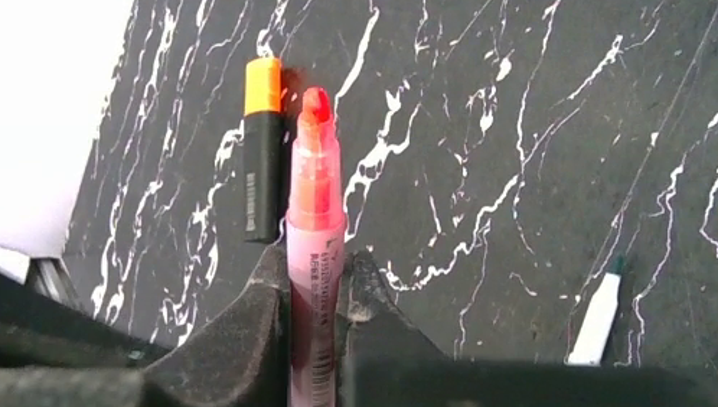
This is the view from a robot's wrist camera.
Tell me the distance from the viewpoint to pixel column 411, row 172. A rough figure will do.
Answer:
282 millimetres
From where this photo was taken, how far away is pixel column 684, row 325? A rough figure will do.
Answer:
189 millimetres
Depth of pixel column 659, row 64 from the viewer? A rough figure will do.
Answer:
206 millimetres
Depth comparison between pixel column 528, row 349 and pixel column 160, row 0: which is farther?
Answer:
pixel column 160, row 0
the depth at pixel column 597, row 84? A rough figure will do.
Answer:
221 millimetres
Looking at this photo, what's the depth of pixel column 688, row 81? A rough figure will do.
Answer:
198 millimetres
